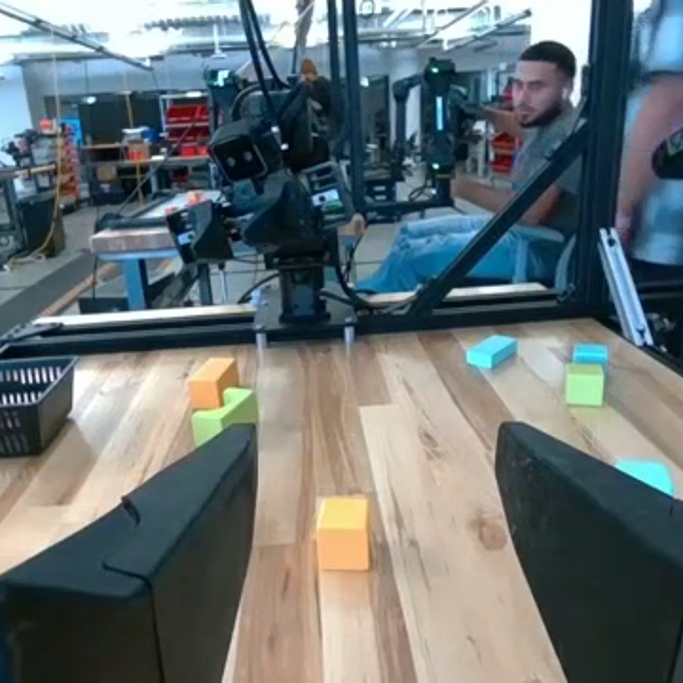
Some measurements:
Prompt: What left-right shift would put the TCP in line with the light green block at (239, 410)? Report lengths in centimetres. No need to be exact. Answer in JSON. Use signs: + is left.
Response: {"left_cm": 9}

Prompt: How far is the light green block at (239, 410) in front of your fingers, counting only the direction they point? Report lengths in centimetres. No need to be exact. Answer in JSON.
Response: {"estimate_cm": 38}

